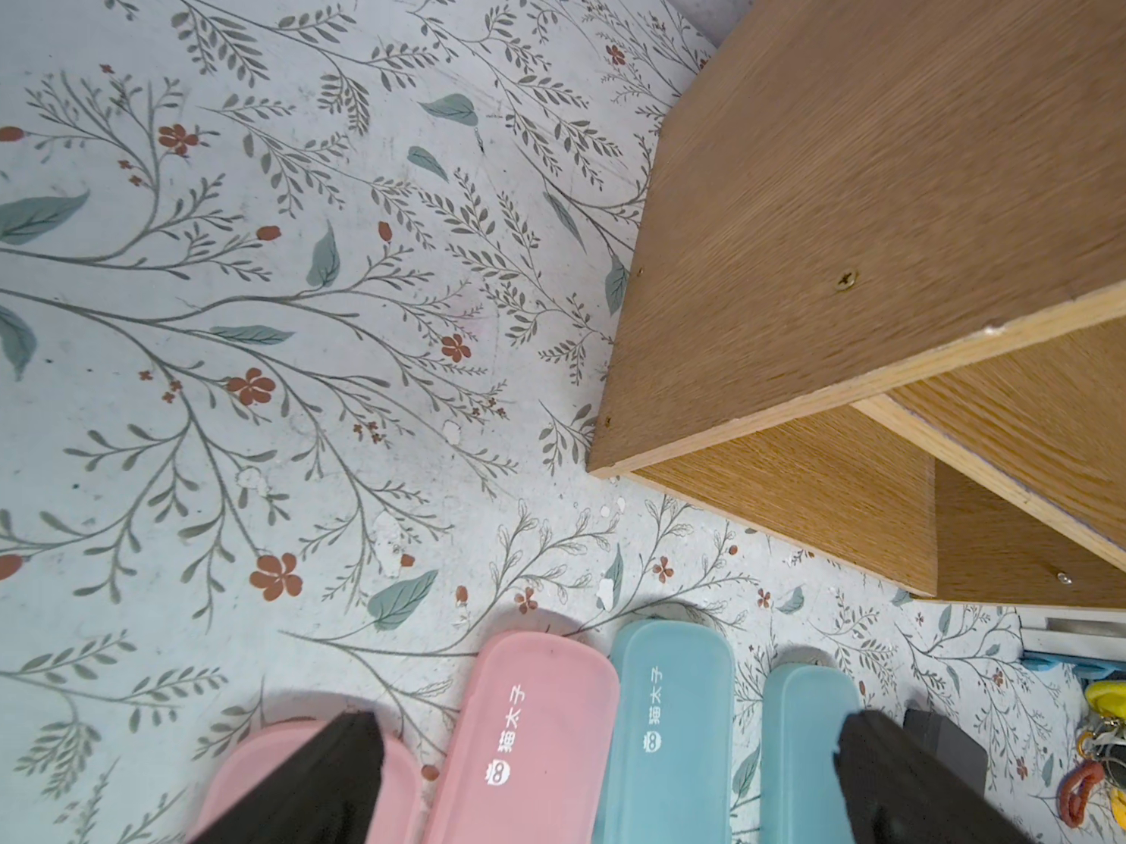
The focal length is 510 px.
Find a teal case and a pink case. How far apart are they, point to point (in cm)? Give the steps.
Teal case: pixel (661, 831), depth ~ 25.1 cm
Pink case: pixel (509, 828), depth ~ 21.7 cm
Difference across the image ~ 7.2 cm
Depth difference = 25.1 - 21.7 = 3.4 cm
Distance = sqrt(difference across the image**2 + depth difference**2) = sqrt(7.2**2 + 3.4**2) = 8.0 cm
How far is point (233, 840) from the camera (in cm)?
6.3
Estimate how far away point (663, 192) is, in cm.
32.0
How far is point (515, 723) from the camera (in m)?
0.226
